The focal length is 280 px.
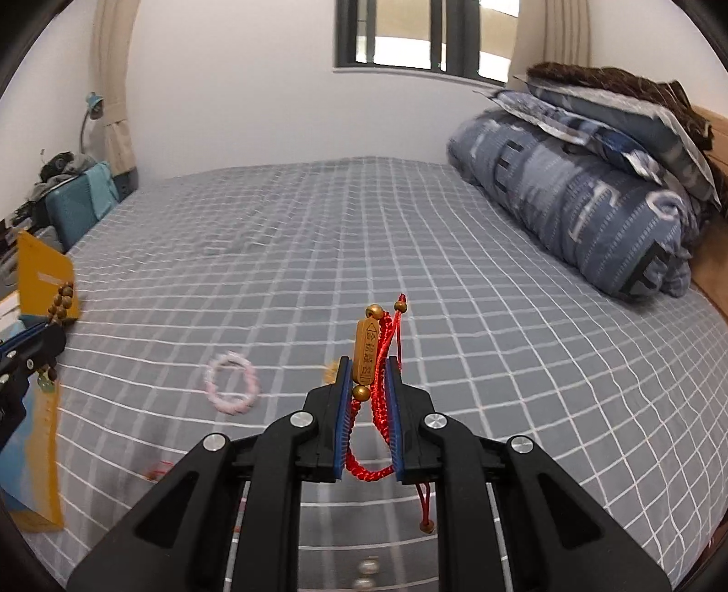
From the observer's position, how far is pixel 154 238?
0.611 m

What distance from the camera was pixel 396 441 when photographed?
7.2cm

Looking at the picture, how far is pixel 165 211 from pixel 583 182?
1.166 m

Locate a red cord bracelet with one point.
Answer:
(380, 365)

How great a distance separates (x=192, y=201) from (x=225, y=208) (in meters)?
0.170

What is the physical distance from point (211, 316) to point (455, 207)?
68.2cm

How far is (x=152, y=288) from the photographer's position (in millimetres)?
423

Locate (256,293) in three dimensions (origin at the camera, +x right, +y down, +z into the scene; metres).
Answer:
(-0.167, -0.004, 0.414)

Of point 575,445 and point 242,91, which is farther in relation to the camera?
point 242,91

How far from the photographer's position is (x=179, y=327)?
0.338 metres

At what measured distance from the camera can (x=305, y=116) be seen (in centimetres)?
90.7

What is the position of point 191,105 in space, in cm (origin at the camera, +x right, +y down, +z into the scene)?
(-72.2, -78.4, 80.6)

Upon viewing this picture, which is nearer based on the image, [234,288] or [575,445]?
[575,445]

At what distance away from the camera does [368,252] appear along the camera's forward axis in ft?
1.767

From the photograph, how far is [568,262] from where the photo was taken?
20.66 inches

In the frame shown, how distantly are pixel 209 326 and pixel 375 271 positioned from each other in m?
0.279

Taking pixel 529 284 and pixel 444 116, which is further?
pixel 444 116

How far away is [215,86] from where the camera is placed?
779mm
